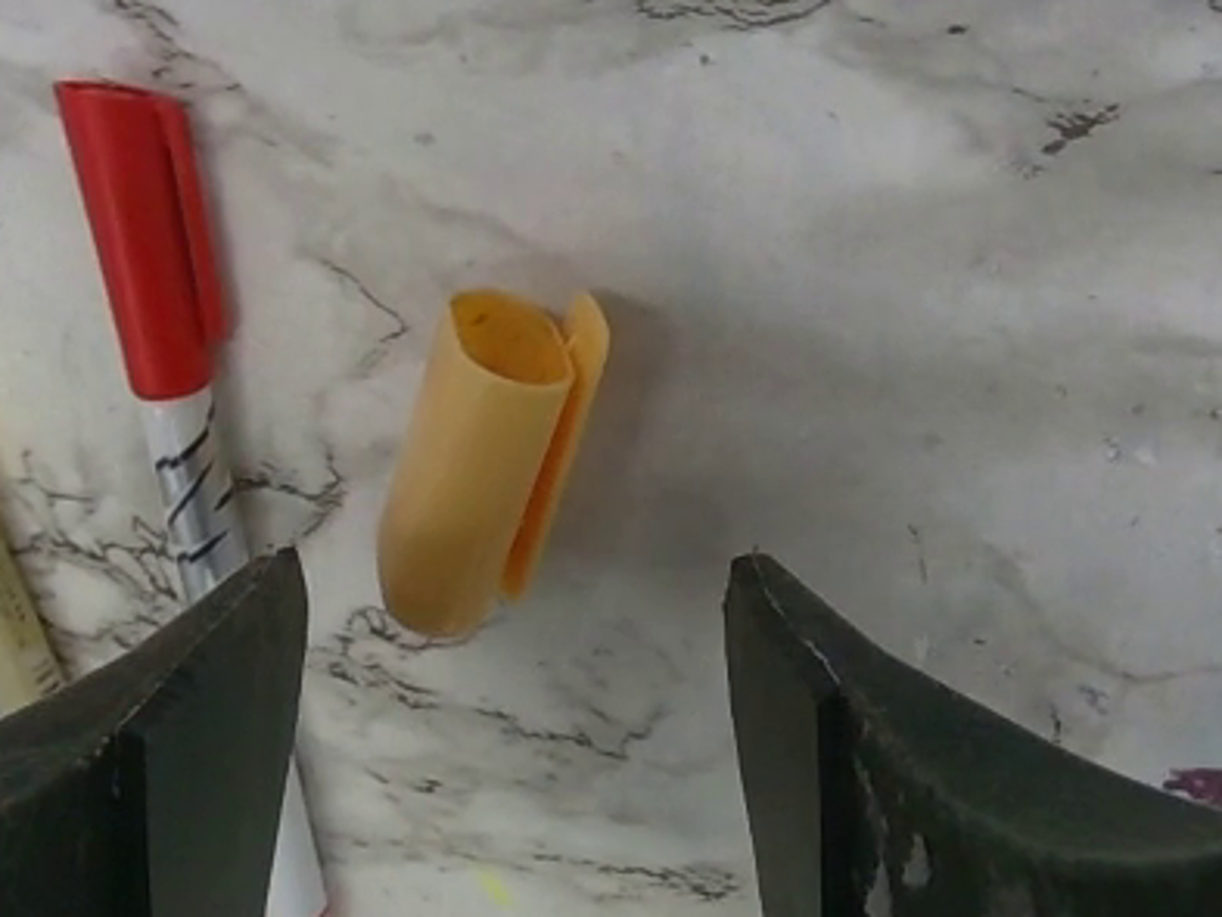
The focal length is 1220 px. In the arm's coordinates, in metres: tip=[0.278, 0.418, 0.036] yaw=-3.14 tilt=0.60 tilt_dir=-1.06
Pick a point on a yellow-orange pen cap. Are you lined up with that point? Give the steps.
Yellow-orange pen cap: pixel (483, 458)
Going straight down, the gripper lands at: (525, 571)
Error right in the picture ≈ -0.002 m
Error up in the picture ≈ 0.018 m
Picture right, in the arm's axes = (cos(yaw), sin(yaw)) = (cos(-3.14), sin(-3.14)) = (-1.000, -0.002)
Picture up, in the arm's axes = (-sin(yaw), cos(yaw)) = (0.002, -1.000)
Move = error right × picture right + error up × picture up = -0.002 × (-1.000, -0.002) + 0.018 × (0.002, -1.000) = (0.002, -0.018) m
Goal = tip + move = (0.278, 0.418) + (0.002, -0.018) = (0.280, 0.400) m
Distance to move = √(0.002² + (-0.018)²) = 0.018 m
Lined up (within 0.02 m)? 0.018 < 0.02, so yes
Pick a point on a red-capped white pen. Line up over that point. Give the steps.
Red-capped white pen: pixel (178, 371)
Going straight down, the gripper lands at: (525, 571)
Error right in the picture ≈ -0.050 m
Error up in the picture ≈ 0.021 m
Picture right, in the arm's axes = (cos(yaw), sin(yaw)) = (cos(-3.14), sin(-3.14)) = (-1.000, -0.002)
Picture up, in the arm's axes = (-sin(yaw), cos(yaw)) = (0.002, -1.000)
Move = error right × picture right + error up × picture up = -0.050 × (-1.000, -0.002) + 0.021 × (0.002, -1.000) = (0.050, -0.021) m
Goal = tip + move = (0.278, 0.418) + (0.050, -0.021) = (0.328, 0.397) m
Distance to move = √(0.050² + (-0.021)²) = 0.054 m
Lined up before the move (within 0.02 m)? 0.054 ≥ 0.02, so no
